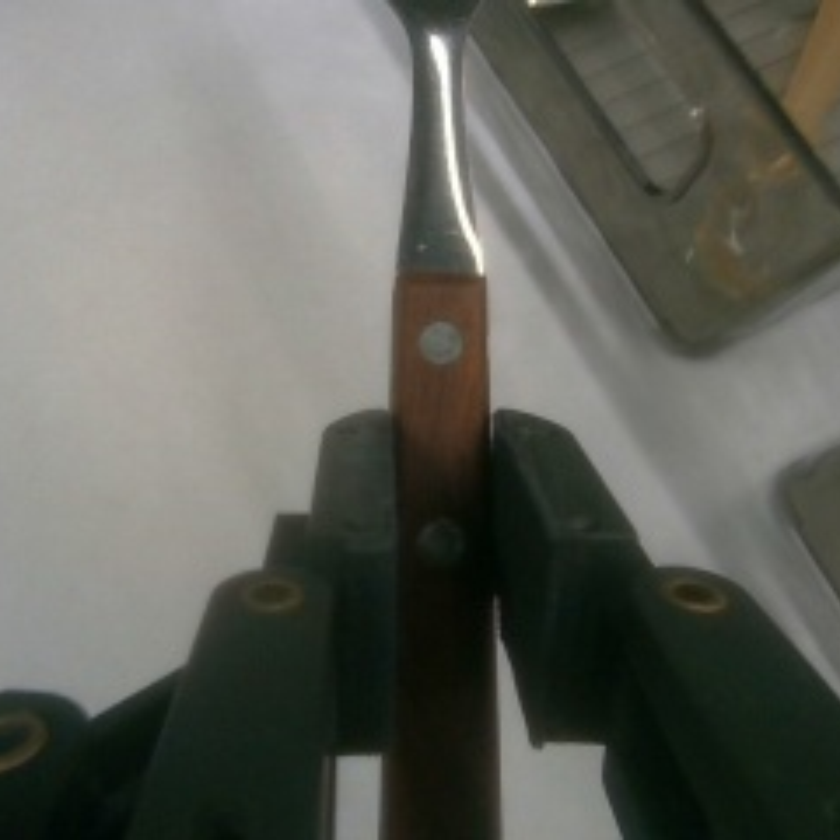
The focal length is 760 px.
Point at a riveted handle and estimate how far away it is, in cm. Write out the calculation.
Position in the image: (439, 435)
Edge pixels: (393, 420), (488, 420)
Apparent span = 488 - 393 = 95 px
True span: about 1.1 cm
Depth = focal length * true span / apparent span = 760 * 1.1 / 95 = 8.8 cm
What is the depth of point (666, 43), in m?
0.157
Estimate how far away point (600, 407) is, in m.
0.205
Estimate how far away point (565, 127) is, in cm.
20.8
